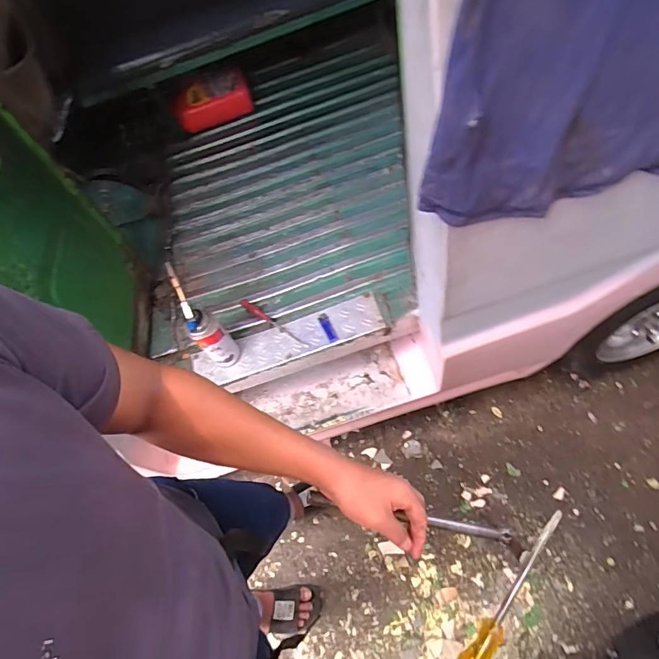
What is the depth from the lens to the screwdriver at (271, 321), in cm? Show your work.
Edge pixels: (241, 300), (304, 346)
Physical span across the line of sight ~ 19.3 cm
Apparent span = sqrt((304 - 241)**2 + (346 - 300)**2) = 78 px
Focal length ~ 430 px
Distance from the camera = focal length * physical span / apparent span = 430 * 19.3 / 78 = 106.4 cm
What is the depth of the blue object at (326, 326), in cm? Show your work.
Edge pixels: (320, 313), (335, 341)
Physical span across the line of sight ~ 7.5 cm
Apparent span = sqrt((335 - 320)**2 + (341 - 313)**2) = 32 px
Distance from the camera = focal length * physical span / apparent span = 430 * 7.5 / 32 = 100.8 cm
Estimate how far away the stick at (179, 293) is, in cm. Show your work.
Edge pixels: (167, 261), (190, 319)
Physical span across the line of sight ~ 12.4 cm
Apparent span = sqrt((190 - 167)**2 + (319 - 261)**2) = 62 px
Distance from the camera = focal length * physical span / apparent span = 430 * 12.4 / 62 = 86.0 cm
